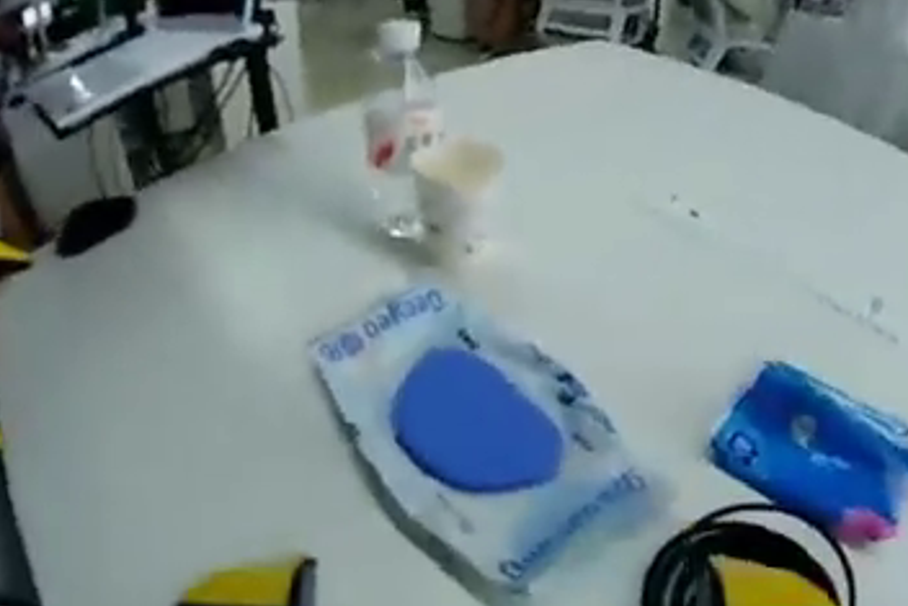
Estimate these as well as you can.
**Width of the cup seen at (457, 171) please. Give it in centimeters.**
Approximately 5.4cm.

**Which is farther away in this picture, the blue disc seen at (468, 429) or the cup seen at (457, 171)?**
The cup.

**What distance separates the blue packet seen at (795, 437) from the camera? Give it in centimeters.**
Approximately 28.3cm.

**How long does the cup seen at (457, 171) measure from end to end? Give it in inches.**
Approximately 3.7in.

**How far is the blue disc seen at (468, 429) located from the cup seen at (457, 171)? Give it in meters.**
Approximately 0.192m.

